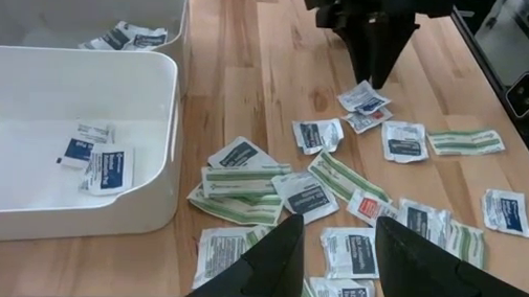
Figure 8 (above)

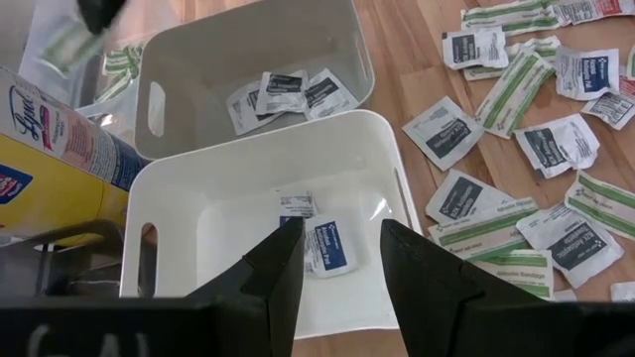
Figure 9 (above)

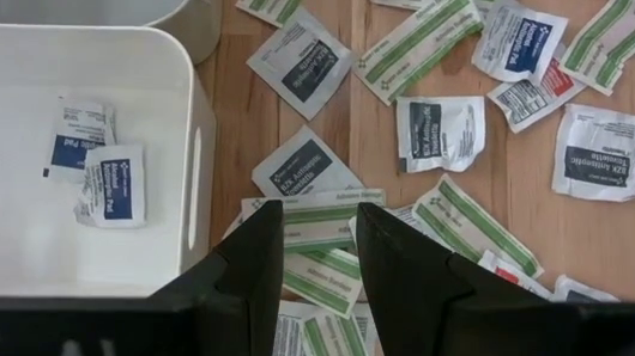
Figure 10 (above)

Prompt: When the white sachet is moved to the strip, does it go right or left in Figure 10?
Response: left

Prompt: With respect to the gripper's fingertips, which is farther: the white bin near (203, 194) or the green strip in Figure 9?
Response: the green strip

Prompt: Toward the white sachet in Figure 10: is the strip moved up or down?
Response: down

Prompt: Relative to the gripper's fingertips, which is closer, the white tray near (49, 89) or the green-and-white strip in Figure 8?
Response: the green-and-white strip

